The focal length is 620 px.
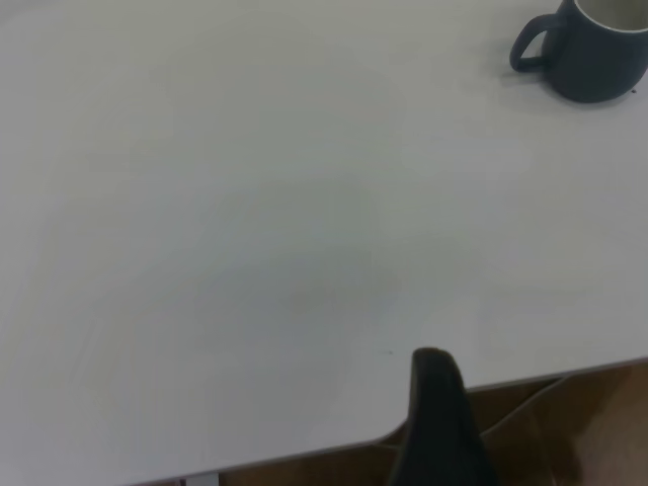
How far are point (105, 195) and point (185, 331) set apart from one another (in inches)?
5.79

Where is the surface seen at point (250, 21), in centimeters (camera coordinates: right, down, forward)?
(-8.0, -22.9, 62.5)

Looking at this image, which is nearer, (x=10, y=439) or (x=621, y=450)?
(x=10, y=439)

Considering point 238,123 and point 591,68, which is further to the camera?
point 238,123

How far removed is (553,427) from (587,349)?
93.5cm

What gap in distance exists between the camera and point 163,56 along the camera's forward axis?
1.991 feet

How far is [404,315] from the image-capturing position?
49.2cm

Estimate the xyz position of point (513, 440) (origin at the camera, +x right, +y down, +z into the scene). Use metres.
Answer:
(0.381, 0.398, 1.304)

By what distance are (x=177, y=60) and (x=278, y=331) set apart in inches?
11.63

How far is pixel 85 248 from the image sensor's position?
20.41 inches

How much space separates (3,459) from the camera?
44.7cm

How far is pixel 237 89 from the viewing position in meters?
0.59

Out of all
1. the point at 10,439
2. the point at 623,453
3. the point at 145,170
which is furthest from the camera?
the point at 623,453

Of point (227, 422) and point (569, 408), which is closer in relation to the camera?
point (227, 422)

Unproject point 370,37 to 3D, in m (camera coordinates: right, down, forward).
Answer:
(0.039, -0.210, 0.616)

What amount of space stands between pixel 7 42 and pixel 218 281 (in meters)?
0.34

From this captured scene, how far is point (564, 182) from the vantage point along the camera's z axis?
1.780 ft

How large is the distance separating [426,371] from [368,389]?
14.10 inches

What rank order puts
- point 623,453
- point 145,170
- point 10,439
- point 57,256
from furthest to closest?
point 623,453 → point 145,170 → point 57,256 → point 10,439

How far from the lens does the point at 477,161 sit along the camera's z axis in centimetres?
55.3

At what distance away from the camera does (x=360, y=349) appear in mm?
480

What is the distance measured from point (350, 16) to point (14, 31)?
33.5cm

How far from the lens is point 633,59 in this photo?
50.8 cm
